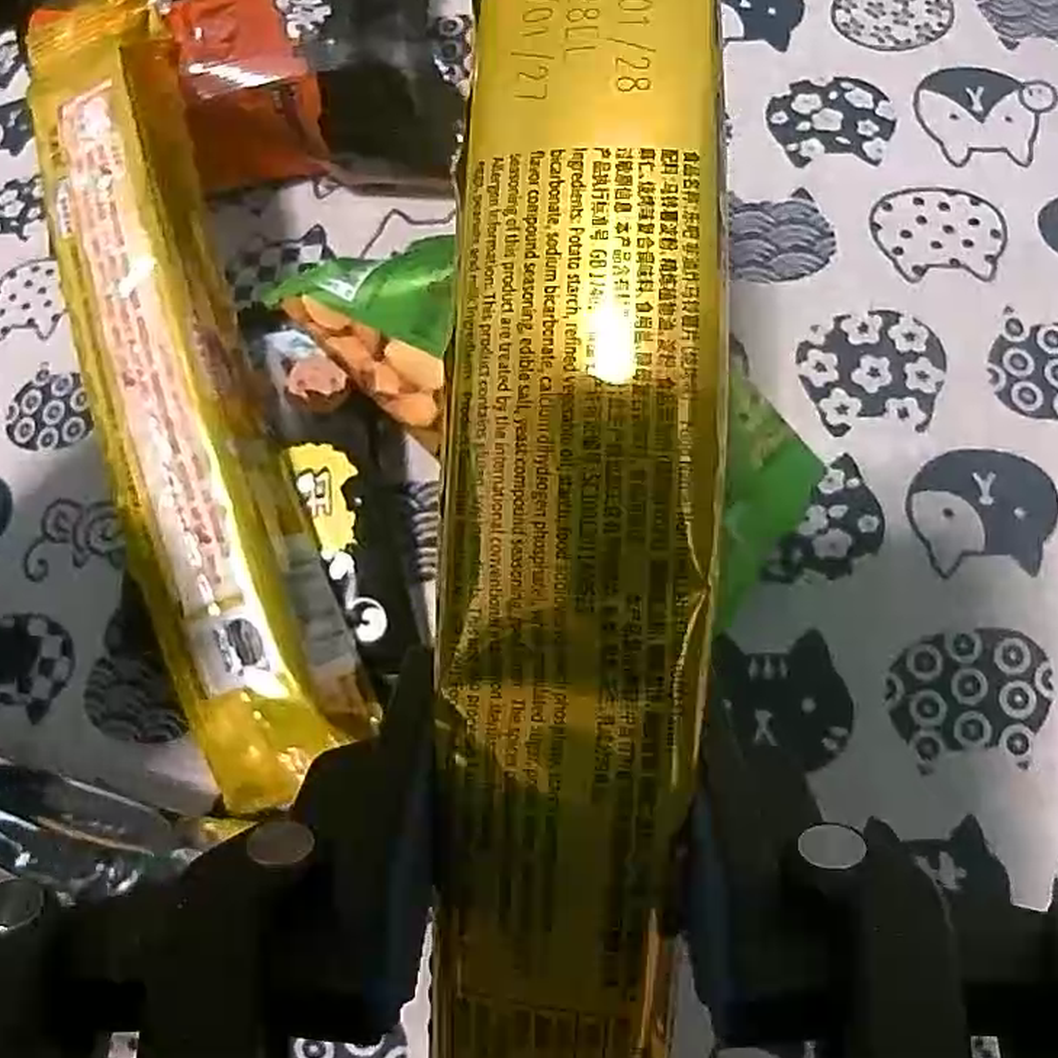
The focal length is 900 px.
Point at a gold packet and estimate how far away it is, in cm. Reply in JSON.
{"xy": [582, 449], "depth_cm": 9.2}
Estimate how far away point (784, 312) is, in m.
0.24
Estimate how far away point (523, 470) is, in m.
0.09
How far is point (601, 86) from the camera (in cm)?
9.4
